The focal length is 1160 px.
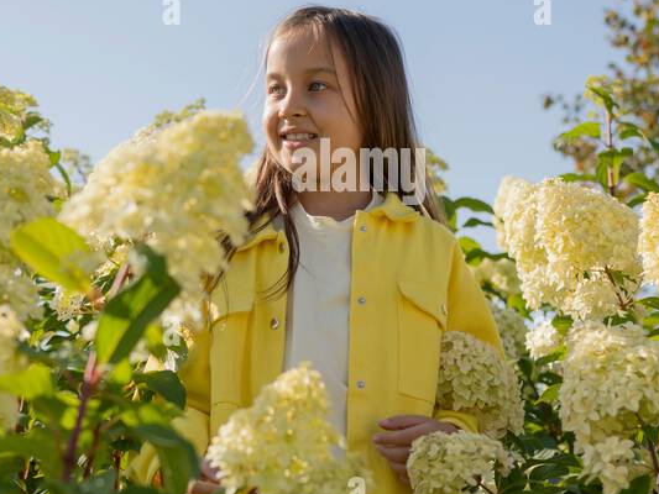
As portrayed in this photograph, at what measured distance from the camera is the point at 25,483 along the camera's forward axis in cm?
342

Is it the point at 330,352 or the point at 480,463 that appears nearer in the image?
the point at 480,463

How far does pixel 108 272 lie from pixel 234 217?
1.58 metres

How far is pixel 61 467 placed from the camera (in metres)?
2.12

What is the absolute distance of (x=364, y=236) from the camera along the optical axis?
151 inches

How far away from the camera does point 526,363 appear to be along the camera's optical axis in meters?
4.82

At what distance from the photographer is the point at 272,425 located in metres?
2.31

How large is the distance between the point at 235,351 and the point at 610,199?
64.4 inches

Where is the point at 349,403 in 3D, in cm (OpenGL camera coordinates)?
(6, -48, -358)

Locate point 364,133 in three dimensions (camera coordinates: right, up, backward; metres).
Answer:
(0.13, 0.41, -4.21)

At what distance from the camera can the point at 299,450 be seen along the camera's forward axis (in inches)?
90.8

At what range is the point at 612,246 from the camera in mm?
4276

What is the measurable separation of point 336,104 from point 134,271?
200 centimetres

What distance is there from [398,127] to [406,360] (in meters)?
1.02

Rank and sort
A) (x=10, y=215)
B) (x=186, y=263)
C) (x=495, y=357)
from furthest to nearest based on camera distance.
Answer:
(x=495, y=357) → (x=10, y=215) → (x=186, y=263)

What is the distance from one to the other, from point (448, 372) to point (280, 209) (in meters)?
0.83

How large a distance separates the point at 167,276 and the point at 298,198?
215cm

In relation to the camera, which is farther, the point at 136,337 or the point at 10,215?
the point at 10,215

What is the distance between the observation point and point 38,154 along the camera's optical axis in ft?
8.65

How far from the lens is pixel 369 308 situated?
370cm

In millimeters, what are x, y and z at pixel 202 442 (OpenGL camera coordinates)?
(-394, -607, -3626)

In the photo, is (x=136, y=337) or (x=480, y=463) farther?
(x=480, y=463)

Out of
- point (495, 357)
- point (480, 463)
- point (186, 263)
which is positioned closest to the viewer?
point (186, 263)
